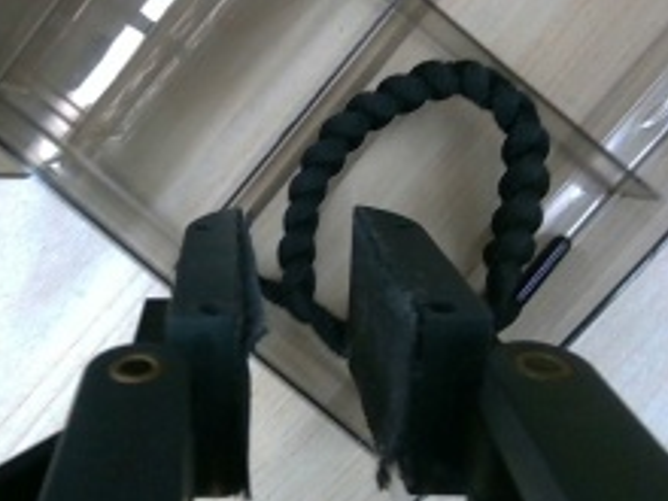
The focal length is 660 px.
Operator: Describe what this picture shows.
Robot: A gripper with two dark jaws is positioned over a looped black twisted cord in a clear, divided container on a pale wood-look surface.
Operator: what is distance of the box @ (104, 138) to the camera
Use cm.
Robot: 15.1 cm
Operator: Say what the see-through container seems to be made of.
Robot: It seems to be made of clear plastic.
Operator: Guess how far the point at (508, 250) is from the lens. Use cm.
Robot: 13.7 cm
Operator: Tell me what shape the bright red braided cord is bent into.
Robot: The cord is black, bent into a loop.
